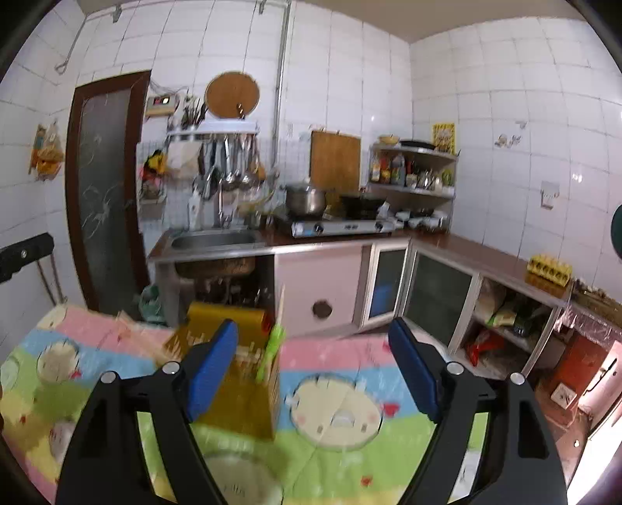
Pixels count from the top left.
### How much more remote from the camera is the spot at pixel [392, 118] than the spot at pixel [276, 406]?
60.6 in

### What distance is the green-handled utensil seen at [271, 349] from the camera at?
10.5 in

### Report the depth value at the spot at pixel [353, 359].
16.3 in

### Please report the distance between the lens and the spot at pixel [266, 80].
51.8 in

